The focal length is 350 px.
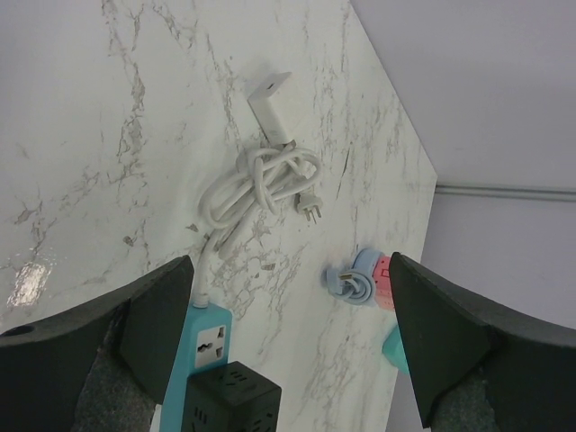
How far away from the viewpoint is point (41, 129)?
0.731 ft

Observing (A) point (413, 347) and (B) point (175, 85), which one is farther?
(B) point (175, 85)

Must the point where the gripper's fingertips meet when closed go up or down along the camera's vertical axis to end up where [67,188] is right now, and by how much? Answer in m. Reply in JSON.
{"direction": "up", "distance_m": 0.038}

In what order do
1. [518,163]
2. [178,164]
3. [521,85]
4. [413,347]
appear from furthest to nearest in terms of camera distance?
[518,163] > [521,85] > [178,164] > [413,347]

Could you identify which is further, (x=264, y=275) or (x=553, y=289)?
(x=553, y=289)

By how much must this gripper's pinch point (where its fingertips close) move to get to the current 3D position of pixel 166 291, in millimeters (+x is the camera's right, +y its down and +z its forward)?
(-41, 6, -30)

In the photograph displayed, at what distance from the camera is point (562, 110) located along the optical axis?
0.61 m

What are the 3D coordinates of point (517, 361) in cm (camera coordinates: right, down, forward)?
(4.0, 2.6, 6.3)

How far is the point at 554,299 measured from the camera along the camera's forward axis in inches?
32.62

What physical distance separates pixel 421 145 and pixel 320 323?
1.746 feet

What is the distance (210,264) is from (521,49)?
0.54 metres

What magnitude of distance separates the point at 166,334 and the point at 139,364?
2.1 cm

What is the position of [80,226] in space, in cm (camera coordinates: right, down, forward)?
(-15.1, 0.7, 24.8)

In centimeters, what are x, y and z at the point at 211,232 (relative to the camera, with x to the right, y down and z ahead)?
(-8.0, 1.5, 34.7)

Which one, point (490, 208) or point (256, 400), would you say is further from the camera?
point (490, 208)

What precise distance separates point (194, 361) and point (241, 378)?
4.3 cm

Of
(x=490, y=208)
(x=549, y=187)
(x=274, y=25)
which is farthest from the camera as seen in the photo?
(x=490, y=208)

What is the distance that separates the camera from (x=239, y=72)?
0.35m

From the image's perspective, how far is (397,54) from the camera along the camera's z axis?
596mm

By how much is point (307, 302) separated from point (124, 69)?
367 mm

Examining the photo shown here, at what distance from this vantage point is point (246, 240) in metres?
0.39

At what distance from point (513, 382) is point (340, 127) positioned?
1.619ft

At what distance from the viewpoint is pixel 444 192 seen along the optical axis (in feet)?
3.42

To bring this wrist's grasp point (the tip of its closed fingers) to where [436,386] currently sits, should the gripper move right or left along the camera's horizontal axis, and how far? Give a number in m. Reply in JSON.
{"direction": "right", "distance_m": 0.042}

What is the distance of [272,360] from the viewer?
17.75 inches

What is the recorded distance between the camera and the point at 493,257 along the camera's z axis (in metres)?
0.92

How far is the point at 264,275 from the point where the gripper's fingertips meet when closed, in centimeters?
27.7
